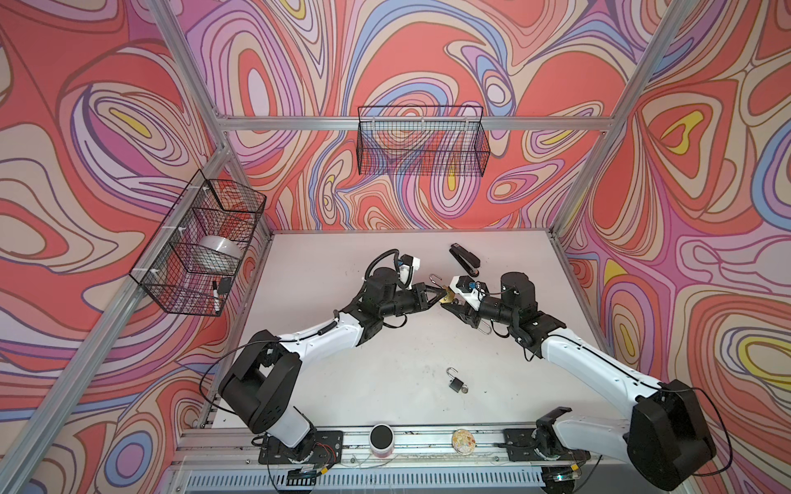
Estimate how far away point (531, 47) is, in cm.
81.0
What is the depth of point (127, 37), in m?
0.635
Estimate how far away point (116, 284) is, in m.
0.596
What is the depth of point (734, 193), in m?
0.606
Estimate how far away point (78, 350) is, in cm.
51.9
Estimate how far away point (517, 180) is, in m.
1.122
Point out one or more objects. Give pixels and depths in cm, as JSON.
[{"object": "small black padlock", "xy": [456, 384], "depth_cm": 83.9}, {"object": "white tape roll", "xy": [219, 253], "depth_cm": 70.7}]
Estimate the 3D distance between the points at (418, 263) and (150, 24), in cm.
84.4
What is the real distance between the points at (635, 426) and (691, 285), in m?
0.464
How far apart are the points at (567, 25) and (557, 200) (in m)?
0.589
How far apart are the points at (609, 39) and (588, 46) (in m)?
0.050
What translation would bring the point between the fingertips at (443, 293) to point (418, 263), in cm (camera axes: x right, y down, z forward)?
-6.6, -7.9, -2.0
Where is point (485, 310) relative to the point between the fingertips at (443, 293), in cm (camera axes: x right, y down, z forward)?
8.6, 3.0, -8.9
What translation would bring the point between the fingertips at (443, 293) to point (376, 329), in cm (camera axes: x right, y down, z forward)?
-16.6, 6.4, -13.6
